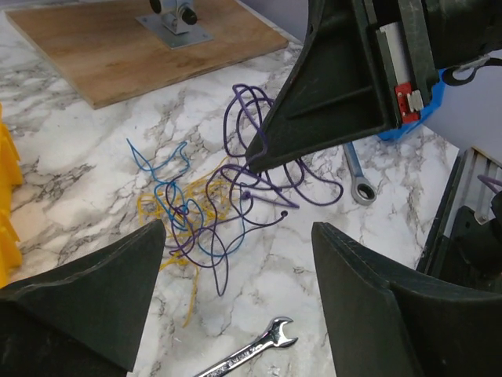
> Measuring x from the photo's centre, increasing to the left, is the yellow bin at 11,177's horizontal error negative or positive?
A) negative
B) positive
B) positive
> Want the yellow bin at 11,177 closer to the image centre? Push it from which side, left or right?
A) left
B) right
A) left
